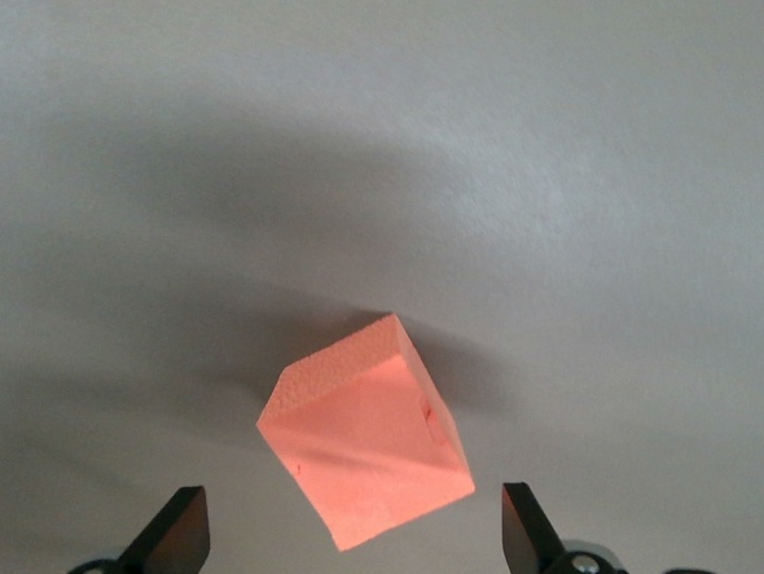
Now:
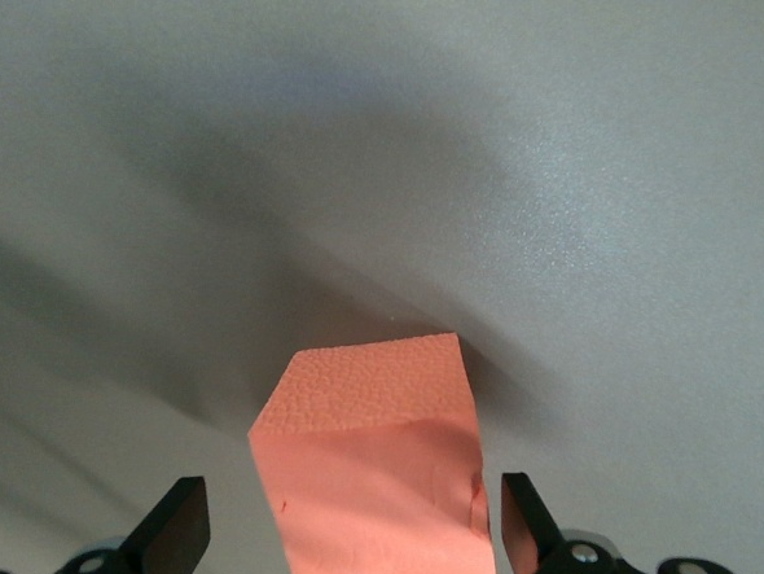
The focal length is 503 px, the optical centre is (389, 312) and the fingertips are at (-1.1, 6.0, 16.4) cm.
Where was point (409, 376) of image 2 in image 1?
[362, 352]
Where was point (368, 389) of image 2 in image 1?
[333, 370]
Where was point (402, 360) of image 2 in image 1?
[356, 344]
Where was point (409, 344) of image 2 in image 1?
[362, 332]
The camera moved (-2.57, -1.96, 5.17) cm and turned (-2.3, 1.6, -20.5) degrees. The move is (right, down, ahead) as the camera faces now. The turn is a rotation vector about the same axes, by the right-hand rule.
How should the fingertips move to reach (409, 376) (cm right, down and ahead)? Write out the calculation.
Same point in image 1: (362, 352)
Lens distortion: small
Corrected for the turn = (362, 352) rotated by (2.3, -1.6, 20.5) degrees = (340, 318)
Disparity in x = 340 − 409 = -69 px
Pixels from centre = 340 − 389 = -49 px
Depth = (focal length × move right − pixels from centre × move ahead) ÷ disparity = (503 × (-2.57) − (-49) × 5.17) ÷ (-69) = (-1292.71 − (-253.33)) ÷ (-69) = -1039.38 ÷ (-69) = 15.1 cm
Right of the camera = (x − centre x) × depth ÷ focal length = (409 − 389) × 15.1 ÷ 503 = 0.6 cm
Down from the camera = (y − centre y) × depth ÷ focal length = (376 − 312) × 15.1 ÷ 503 = 1.9 cm
From the fingertips = (right, down, depth) − fingertips = (0.6, 1.9, 15.1) − (-1.1, 6.0, 16.4) = (1.7, -4.1, -1.3) cm
Is that point where the fingertips would close? no
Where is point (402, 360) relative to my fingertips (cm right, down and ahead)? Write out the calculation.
Same point in image 1: (356, 344)
Lens distortion: small
Corrected for the turn = (356, 344) rotated by (2.3, -1.6, 20.5) degrees = (337, 308)
Disparity in x = 337 − 402 = -65 px
Pixels from centre = 337 − 389 = -52 px
Depth = (focal length × move right − pixels from centre × move ahead) ÷ disparity = (503 × (-2.57) − (-52) × 5.17) ÷ (-65) = (-1292.71 − (-268.84)) ÷ (-65) = -1023.87 ÷ (-65) = 15.8 cm
Right of the camera = (x − centre x) × depth ÷ focal length = (402 − 389) × 15.8 ÷ 503 = 0.4 cm
Down from the camera = (y − centre y) × depth ÷ focal length = (360 − 312) × 15.8 ÷ 503 = 1.5 cm
From the fingertips = (right, down, depth) − fingertips = (0.4, 1.5, 15.8) − (-1.1, 6.0, 16.4) = (1.5, -4.5, -0.6) cm
Is that point where the fingertips would close? no
